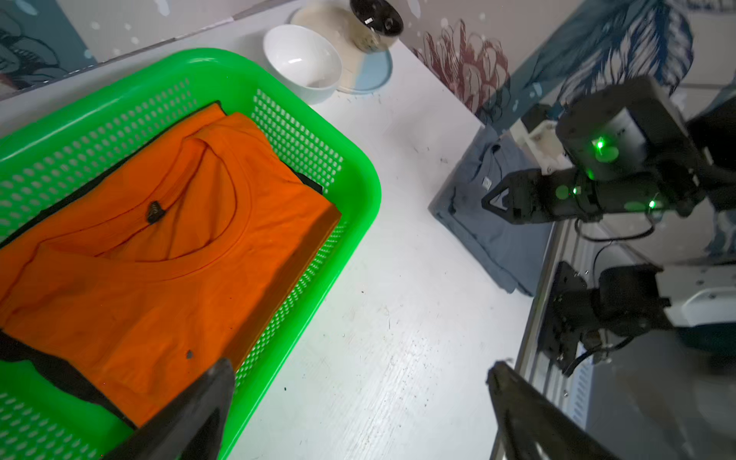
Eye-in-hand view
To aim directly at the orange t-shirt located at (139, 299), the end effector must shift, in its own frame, down.
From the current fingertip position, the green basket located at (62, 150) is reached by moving 26.1 cm left, 4.2 cm up and 16.3 cm forward.
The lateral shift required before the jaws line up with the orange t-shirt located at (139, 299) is 20.6 cm left.
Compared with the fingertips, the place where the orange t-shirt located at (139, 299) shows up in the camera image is higher.
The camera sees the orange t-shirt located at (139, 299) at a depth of 23.4 cm.
